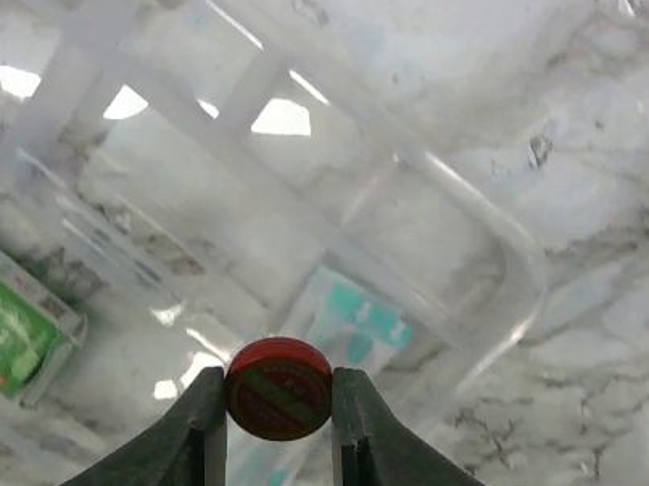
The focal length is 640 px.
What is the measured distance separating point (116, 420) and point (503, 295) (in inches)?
5.51

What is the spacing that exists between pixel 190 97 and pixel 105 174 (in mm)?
38

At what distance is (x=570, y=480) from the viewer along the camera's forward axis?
20.6 cm

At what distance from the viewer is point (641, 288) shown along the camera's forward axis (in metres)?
0.194

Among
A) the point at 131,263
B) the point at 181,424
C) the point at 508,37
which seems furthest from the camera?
the point at 131,263

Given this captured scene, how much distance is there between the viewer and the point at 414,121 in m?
0.193

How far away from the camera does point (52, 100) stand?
204mm

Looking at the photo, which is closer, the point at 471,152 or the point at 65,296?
the point at 471,152

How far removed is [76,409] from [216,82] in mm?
124

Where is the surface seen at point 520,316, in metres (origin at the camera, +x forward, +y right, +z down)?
(0.199, 0.062, 0.023)

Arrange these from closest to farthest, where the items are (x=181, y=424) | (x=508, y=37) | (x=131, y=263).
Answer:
(x=181, y=424) < (x=508, y=37) < (x=131, y=263)

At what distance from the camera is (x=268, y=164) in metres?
0.200

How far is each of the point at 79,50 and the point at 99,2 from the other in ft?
0.051

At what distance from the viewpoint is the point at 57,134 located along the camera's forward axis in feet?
0.673

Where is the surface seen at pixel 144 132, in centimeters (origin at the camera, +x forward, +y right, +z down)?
(20.2, -5.7, -3.4)

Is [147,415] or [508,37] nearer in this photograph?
[508,37]

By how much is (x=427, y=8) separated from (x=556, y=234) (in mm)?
76

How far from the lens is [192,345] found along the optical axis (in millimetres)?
212

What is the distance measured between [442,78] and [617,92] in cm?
5.0

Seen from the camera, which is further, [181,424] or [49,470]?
[49,470]

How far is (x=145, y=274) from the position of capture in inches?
8.27

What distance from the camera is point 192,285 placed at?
20.9cm

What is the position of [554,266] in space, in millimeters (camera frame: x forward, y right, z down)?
(196, 71, 7)
